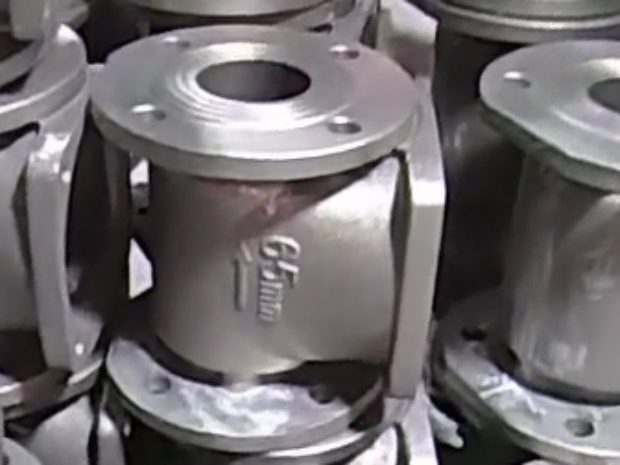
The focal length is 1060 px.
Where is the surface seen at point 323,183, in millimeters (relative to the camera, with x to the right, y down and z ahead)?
(7, -26, 555)

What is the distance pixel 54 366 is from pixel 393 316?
0.654ft

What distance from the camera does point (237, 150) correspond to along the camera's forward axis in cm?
51.5

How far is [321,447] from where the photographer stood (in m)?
0.628

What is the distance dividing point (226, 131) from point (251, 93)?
0.049m

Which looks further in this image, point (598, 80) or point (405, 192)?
point (598, 80)

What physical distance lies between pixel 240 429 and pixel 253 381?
0.034 meters

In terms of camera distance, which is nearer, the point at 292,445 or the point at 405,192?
the point at 405,192

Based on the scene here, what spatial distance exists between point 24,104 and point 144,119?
0.066 meters

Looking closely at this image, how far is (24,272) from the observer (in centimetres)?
57.6

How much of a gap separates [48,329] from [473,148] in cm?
34.3

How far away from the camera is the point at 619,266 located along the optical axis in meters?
0.577

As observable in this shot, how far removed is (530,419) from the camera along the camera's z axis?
64.6cm

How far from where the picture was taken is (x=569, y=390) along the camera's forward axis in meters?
0.640

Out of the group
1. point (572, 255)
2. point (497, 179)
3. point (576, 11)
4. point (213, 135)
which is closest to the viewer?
point (213, 135)

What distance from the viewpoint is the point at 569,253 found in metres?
0.597

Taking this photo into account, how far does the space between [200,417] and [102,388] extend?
96 millimetres

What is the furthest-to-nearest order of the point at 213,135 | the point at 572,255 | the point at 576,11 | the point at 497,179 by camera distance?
1. the point at 497,179
2. the point at 576,11
3. the point at 572,255
4. the point at 213,135

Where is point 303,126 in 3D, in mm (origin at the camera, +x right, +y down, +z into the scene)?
(-3, -54, 545)

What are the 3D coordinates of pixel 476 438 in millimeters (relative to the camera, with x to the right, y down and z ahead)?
(135, 167, 867)

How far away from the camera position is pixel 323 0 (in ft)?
2.278

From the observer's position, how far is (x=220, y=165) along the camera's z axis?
517 mm

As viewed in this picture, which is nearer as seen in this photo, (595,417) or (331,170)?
(331,170)
